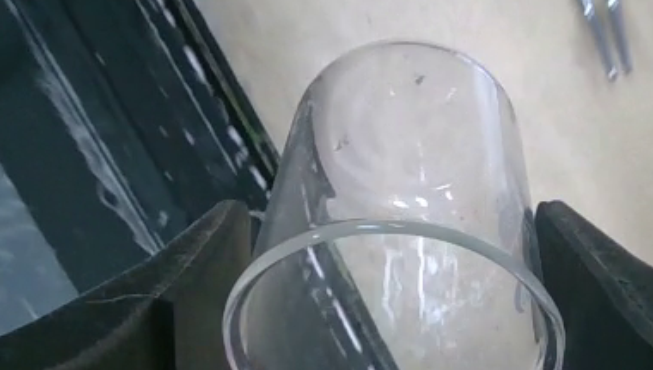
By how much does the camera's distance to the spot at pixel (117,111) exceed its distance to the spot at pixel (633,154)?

4.7 cm

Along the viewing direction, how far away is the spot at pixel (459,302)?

13.0 cm

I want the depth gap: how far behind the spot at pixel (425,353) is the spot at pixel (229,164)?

20.5 cm

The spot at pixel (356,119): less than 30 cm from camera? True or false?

true

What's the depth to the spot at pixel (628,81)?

28.3 cm

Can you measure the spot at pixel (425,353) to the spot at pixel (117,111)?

24.3 cm

